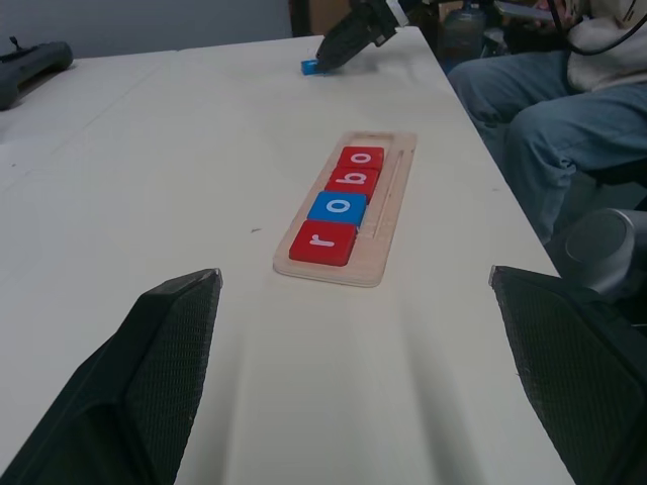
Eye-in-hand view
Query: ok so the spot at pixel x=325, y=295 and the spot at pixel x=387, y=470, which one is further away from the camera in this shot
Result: The spot at pixel x=325, y=295 is the farther one.
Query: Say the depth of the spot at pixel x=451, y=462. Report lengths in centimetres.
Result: The spot at pixel x=451, y=462 sits about 13.2 cm away.
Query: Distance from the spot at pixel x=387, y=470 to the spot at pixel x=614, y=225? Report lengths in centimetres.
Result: I'd say 32.7 cm.
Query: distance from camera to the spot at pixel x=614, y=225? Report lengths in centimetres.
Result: It's 34.3 cm away.
